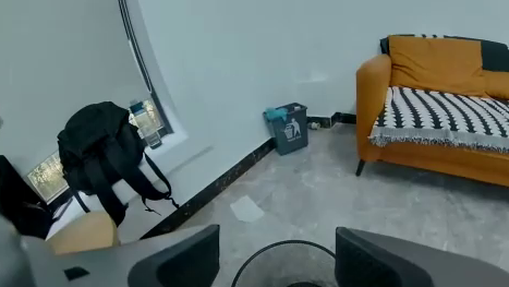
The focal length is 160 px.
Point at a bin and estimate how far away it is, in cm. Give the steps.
Pixel: (289, 134)
Opposite edges: (272, 134), (306, 121)
Size in the image = √((306 − 272)² + (134 − 121)²) = 36 px
Real size ≈ 24.0 cm
Depth = focal length × real size / size in the image = 160 × 24.0 / 36 = 106.7 cm
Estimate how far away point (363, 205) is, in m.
0.635
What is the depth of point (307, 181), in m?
0.851
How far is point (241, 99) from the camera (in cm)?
91.6
